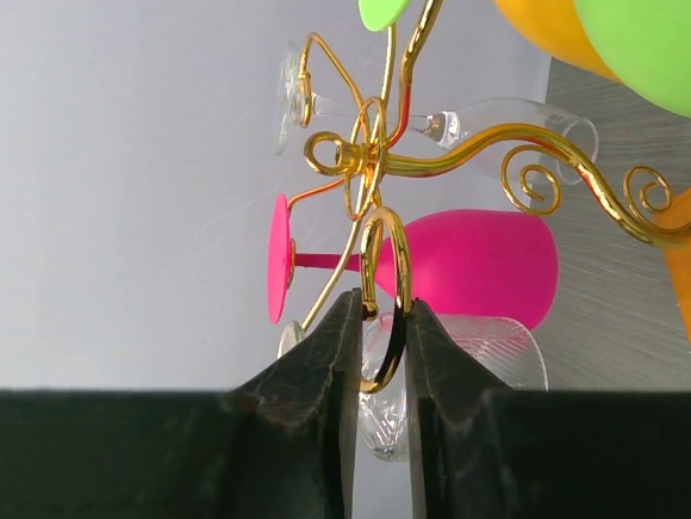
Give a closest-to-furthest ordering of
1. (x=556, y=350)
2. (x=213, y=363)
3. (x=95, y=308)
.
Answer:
(x=556, y=350) → (x=95, y=308) → (x=213, y=363)

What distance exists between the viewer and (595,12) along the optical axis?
163mm

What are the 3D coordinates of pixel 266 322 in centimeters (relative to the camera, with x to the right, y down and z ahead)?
(-9.8, 8.0, 66.6)

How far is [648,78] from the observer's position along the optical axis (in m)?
0.167

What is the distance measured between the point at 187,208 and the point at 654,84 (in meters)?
0.541

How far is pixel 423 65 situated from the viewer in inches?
25.99

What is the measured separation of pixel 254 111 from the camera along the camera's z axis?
0.623 meters

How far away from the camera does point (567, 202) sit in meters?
0.575

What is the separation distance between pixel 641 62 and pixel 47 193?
0.601 meters

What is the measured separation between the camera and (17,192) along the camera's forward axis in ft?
1.915

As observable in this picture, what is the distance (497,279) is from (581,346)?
27.7cm

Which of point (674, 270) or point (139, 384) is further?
point (139, 384)

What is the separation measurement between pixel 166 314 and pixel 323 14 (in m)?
0.407

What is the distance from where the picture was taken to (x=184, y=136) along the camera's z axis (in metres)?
0.611

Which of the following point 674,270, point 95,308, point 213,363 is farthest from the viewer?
point 213,363

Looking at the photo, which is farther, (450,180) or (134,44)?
(450,180)

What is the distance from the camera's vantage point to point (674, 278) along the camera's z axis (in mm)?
399

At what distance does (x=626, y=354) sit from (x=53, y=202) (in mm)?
620

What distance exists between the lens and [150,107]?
59.8cm

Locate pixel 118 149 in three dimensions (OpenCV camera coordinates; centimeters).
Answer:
(-25.1, -12.3, 59.8)

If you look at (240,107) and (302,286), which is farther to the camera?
(302,286)

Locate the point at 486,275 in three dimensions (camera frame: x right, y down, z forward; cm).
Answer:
(9.0, 1.0, 31.9)
